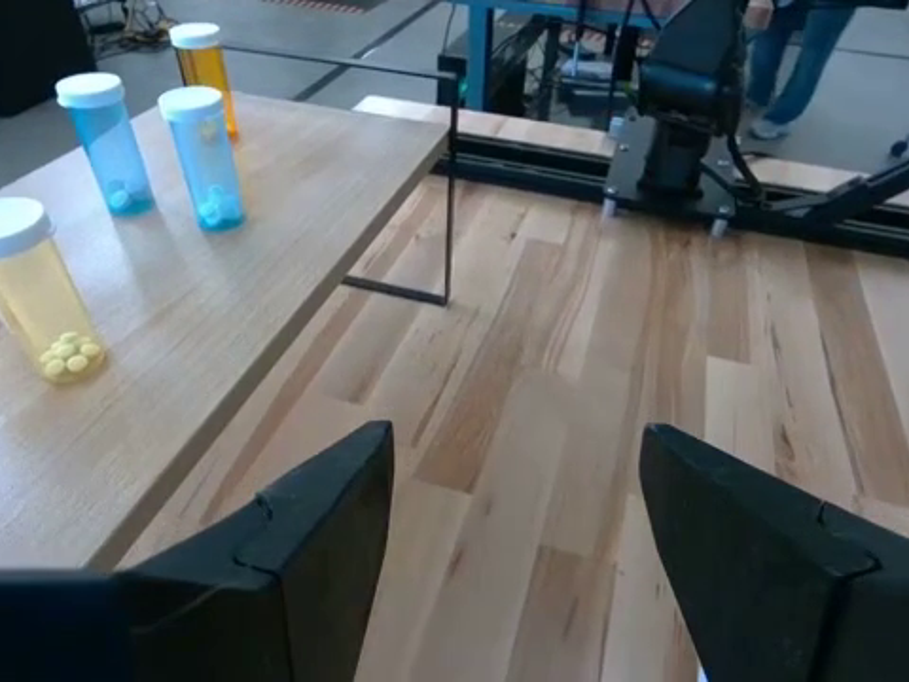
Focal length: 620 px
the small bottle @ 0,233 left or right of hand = left
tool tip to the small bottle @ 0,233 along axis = 9 centimeters
